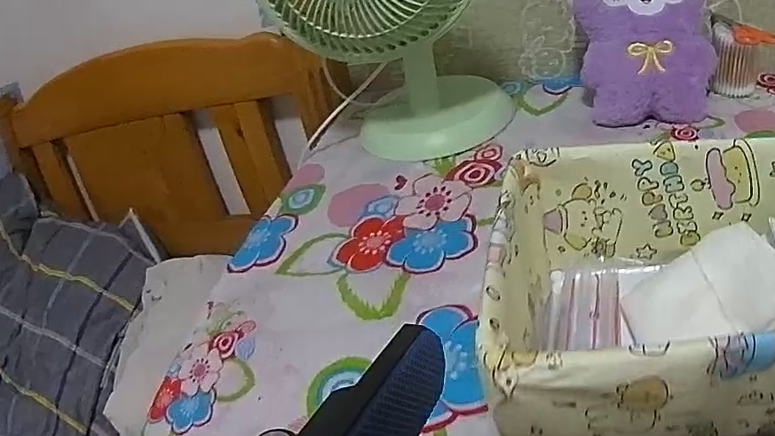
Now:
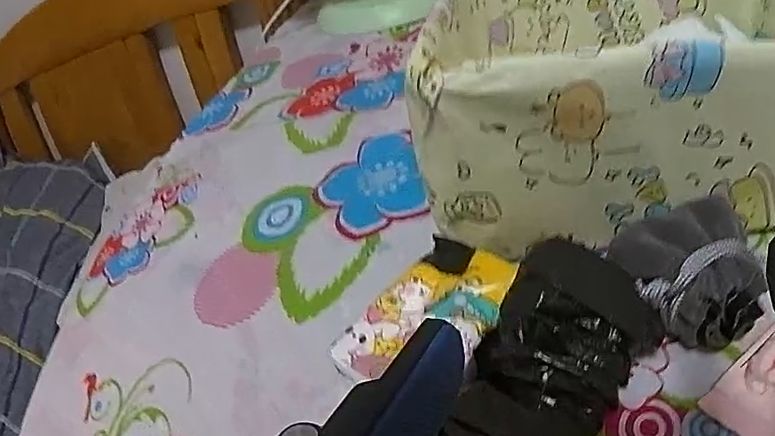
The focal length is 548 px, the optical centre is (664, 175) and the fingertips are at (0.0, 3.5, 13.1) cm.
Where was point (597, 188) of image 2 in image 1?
[658, 435]
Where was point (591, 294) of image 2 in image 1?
out of view
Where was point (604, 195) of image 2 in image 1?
out of view
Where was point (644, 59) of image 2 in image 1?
[707, 354]
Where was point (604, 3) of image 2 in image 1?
[659, 198]
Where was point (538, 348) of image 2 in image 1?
out of view
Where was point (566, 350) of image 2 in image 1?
out of view
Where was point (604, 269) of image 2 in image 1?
out of view
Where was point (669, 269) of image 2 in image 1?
out of view
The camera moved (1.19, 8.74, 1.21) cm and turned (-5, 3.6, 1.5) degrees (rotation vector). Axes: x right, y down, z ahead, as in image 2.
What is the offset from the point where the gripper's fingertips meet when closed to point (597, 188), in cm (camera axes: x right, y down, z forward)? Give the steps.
In image 1: (658, 435)
Lens distortion: too large to triangulate
Estimated depth ~ 21.2 cm
Right of the camera = (x - centre x) * depth / focal length = (597 - 664) * 21.2 / 548 = -2.6 cm
Down from the camera = (y - centre y) * depth / focal length = (188 - 175) * 21.2 / 548 = 0.5 cm
From the fingertips = (right, down, depth) - fingertips = (-2.6, 0.5, 21.2) - (0.0, 3.5, 13.1) = (-2.6, -3.0, 8.1) cm
Would closing now pinch that exact spot? no
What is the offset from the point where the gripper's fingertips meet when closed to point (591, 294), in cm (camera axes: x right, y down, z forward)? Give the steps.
In image 1: out of view, so can't triangulate
Estimated depth ~ 17.7 cm
Right of the camera = (x - centre x) * depth / focal length = (591 - 664) * 17.7 / 548 = -2.4 cm
Down from the camera = (y - centre y) * depth / focal length = (294 - 175) * 17.7 / 548 = 3.8 cm
From the fingertips = (right, down, depth) - fingertips = (-2.4, 3.8, 17.7) - (0.0, 3.5, 13.1) = (-2.4, 0.3, 4.6) cm
Would closing now pinch that exact spot? no
